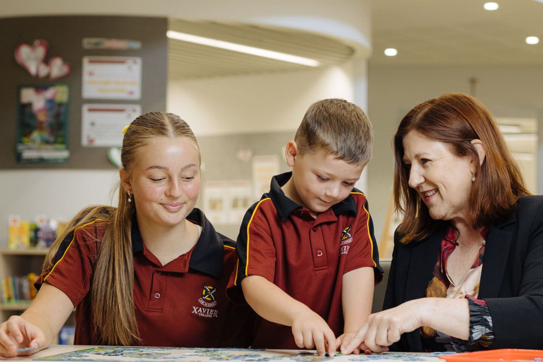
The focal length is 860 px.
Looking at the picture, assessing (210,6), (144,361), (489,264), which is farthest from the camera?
(210,6)

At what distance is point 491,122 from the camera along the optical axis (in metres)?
1.91

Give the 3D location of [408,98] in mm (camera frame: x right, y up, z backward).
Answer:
(1670, 1010, -10447)

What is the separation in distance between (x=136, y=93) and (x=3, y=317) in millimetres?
1801

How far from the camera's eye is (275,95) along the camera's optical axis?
25.3ft

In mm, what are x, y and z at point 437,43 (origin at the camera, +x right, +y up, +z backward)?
(1778, 1478, -9184)

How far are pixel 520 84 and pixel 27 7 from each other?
614cm

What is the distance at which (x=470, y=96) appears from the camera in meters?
1.96

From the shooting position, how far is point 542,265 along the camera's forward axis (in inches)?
65.0

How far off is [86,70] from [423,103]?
450 centimetres

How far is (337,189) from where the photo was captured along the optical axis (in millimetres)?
1798

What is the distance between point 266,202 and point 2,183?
4.85m

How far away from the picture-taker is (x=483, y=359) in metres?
1.30

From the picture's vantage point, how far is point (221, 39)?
6915 millimetres

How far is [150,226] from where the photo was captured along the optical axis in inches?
75.2

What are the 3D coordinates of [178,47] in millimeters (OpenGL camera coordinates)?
(-757, 1093, -7159)

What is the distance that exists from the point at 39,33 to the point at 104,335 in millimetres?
4755

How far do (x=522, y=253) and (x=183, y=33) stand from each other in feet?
17.2

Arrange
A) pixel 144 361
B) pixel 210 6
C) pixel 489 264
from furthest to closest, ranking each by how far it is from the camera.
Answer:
pixel 210 6, pixel 489 264, pixel 144 361

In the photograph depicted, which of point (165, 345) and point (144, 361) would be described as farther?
point (165, 345)

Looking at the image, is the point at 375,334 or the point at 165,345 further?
the point at 165,345

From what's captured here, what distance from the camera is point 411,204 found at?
6.63 ft

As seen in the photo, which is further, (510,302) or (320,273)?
(320,273)
